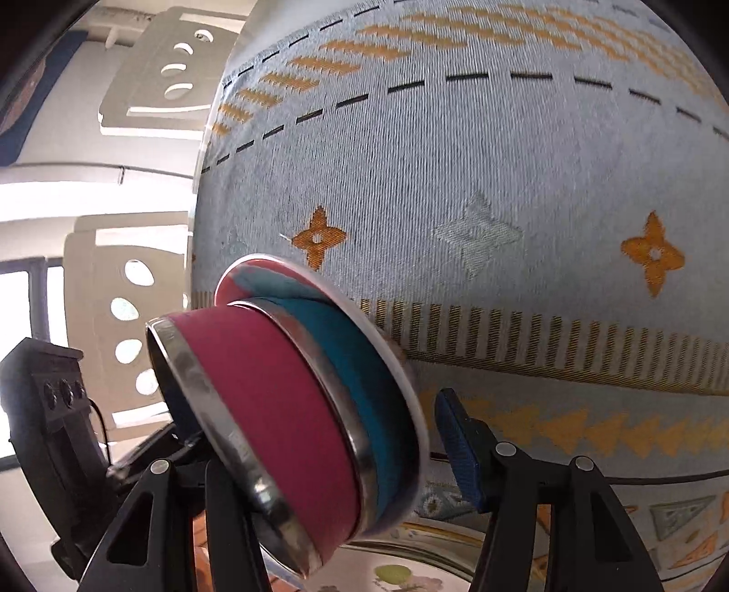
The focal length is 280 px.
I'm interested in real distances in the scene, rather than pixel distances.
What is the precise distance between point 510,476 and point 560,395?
81 millimetres

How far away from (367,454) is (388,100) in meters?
0.199

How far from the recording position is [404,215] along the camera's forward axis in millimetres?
150

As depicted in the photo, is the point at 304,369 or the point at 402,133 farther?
the point at 402,133

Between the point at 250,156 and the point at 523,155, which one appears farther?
the point at 250,156

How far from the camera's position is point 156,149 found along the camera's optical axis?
311 mm

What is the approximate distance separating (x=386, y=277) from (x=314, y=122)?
0.139 m

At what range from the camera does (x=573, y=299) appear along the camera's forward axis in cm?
10.9

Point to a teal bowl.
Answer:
(359, 364)

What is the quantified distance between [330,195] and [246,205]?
9.8 cm

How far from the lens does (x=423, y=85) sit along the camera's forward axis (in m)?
0.132

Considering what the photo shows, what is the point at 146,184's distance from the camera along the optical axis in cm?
31.2

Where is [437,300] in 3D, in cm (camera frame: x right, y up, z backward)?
(3.8, 0.8, -14.4)

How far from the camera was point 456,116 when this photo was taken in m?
0.126

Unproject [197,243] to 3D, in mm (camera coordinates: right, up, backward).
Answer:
(-194, 84, -278)

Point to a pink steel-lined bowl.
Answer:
[273, 410]

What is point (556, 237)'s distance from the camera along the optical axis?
110 millimetres

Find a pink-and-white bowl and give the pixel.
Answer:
[255,278]

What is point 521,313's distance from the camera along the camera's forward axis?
12.4cm
